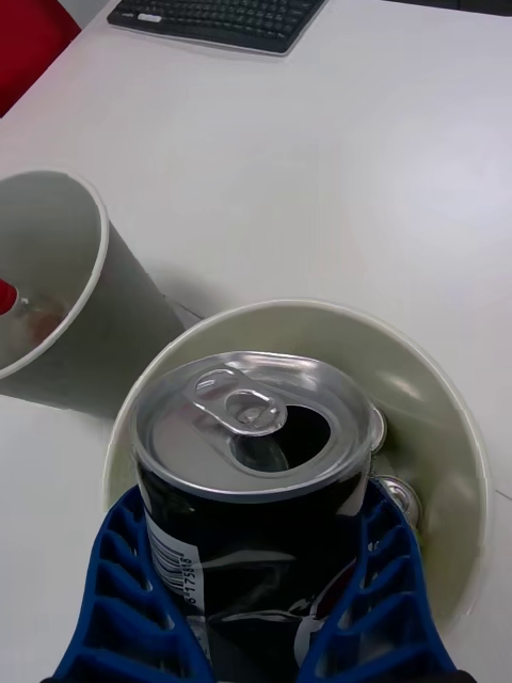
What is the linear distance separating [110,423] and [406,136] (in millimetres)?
542

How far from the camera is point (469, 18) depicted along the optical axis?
619 millimetres

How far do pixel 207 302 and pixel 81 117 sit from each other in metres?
0.50

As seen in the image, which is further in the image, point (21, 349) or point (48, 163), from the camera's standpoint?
point (48, 163)

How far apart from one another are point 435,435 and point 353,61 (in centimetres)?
63.2

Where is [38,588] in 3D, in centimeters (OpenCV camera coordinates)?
(-23.4, 26.9, 45.6)

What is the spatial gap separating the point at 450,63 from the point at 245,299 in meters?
0.46

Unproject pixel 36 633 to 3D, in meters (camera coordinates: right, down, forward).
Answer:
(-0.227, 0.305, 0.438)

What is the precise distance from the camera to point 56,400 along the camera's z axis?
0.39 meters

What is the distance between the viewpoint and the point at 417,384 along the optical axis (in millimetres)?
250

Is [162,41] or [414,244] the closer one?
[414,244]

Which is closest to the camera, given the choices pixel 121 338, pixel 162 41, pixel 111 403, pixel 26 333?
pixel 121 338

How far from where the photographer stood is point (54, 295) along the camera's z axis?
0.45 metres

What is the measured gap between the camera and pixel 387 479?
0.34 metres

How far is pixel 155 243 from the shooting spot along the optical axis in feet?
1.96

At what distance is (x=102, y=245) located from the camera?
325 millimetres

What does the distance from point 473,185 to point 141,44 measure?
70.5 cm

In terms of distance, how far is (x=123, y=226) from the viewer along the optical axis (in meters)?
0.63

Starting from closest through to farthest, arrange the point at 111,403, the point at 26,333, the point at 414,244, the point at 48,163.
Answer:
the point at 26,333, the point at 111,403, the point at 414,244, the point at 48,163

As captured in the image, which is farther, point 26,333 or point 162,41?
point 162,41

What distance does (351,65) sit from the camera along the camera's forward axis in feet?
2.12

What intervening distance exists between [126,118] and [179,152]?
157 millimetres

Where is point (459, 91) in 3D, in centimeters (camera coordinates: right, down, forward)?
(28.6, -34.9, 57.0)
